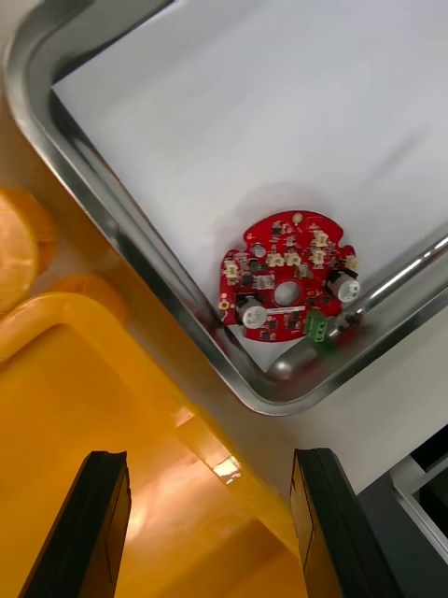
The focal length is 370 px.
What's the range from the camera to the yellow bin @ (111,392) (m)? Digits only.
0.240

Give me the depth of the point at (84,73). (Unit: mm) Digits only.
189

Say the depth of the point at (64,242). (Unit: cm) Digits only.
21.3

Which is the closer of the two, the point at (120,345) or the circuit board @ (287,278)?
point at (120,345)

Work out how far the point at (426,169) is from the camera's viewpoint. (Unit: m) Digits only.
0.241

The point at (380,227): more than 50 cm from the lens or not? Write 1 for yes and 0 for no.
0

